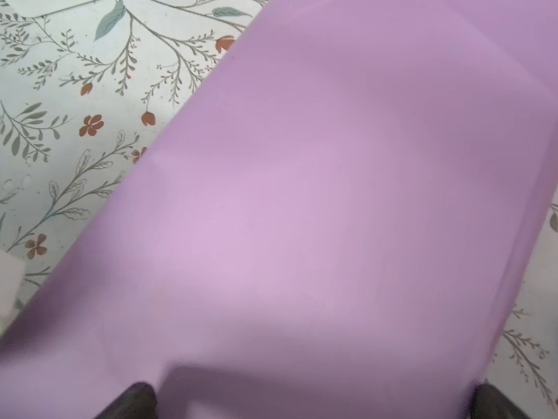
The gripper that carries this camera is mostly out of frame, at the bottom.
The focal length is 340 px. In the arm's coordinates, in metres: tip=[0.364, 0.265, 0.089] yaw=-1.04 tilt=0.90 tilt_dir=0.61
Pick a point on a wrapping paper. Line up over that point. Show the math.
Wrapping paper: pixel (292, 275)
Spot straight below the gripper: (315, 406)
Error right in the image ≈ -0.007 m
Error up in the image ≈ 0.032 m
Image right, in the arm's axes = (cos(yaw), sin(yaw)) = (cos(-1.04), sin(-1.04)) = (0.506, -0.862)
Image up, in the arm's axes = (-sin(yaw), cos(yaw)) = (0.862, 0.506)
Move = error right · image right + error up · image up = -0.007 · (0.506, -0.862) + 0.032 · (0.862, 0.506) = (0.024, 0.022) m
Target = tip + move = (0.364, 0.265) + (0.024, 0.022) = (0.388, 0.287) m
Length of the move = √(0.024² + 0.022²) = 0.033 m
Lined up before the move (within 0.02 m)? 0.033 ≥ 0.02, so no
